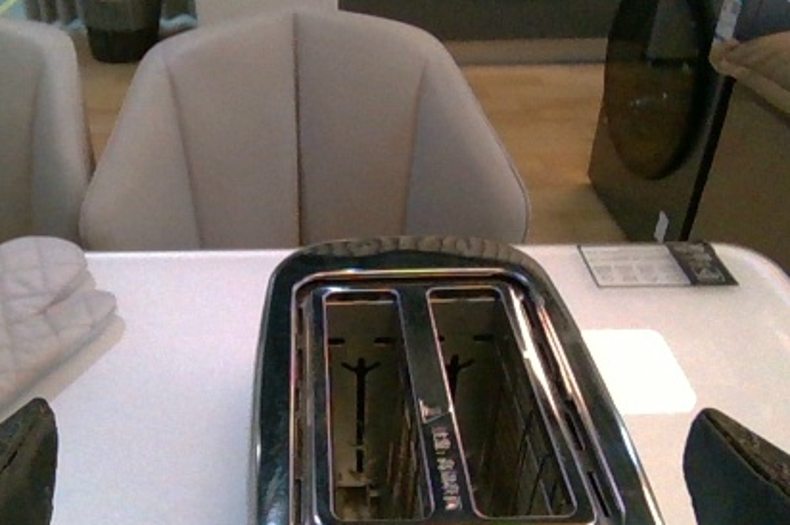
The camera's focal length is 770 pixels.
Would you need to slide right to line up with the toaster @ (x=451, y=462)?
Yes.
